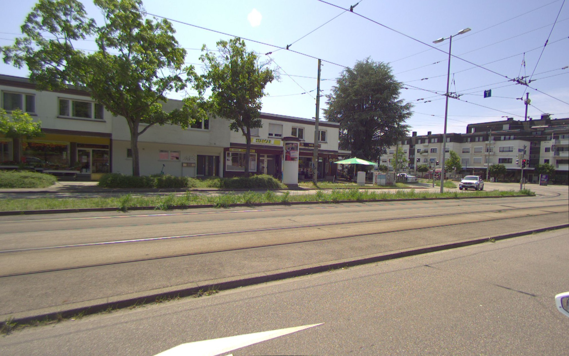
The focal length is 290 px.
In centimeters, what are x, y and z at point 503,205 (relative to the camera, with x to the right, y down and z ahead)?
(1076, 122, 1446)

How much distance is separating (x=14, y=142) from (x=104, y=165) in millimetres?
6068

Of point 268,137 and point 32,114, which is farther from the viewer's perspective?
point 268,137

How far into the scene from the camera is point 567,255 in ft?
19.5

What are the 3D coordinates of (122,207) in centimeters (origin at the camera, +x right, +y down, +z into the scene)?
(-512, 82, 912)

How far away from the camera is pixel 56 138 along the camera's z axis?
23.6 metres

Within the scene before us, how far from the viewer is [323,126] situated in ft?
115

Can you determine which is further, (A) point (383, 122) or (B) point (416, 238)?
(A) point (383, 122)

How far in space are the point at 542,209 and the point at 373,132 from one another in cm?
3443

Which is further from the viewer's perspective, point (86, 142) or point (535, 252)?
point (86, 142)

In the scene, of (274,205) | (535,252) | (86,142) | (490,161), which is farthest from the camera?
(490,161)

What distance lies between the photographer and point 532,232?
8.45m

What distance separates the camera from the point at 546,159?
2789 inches

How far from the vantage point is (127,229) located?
21.8 feet

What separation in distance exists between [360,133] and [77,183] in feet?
124

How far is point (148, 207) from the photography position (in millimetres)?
9526

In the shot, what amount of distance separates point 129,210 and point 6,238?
357 centimetres

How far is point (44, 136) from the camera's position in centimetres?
2323

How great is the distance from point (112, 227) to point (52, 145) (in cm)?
2306

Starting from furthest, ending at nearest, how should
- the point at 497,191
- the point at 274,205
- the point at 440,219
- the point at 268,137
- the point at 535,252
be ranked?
the point at 268,137 → the point at 497,191 → the point at 274,205 → the point at 440,219 → the point at 535,252

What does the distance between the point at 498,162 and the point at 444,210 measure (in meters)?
73.6

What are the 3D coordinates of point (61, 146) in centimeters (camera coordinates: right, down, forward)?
(-2257, -322, 2923)

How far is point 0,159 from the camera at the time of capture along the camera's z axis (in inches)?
854
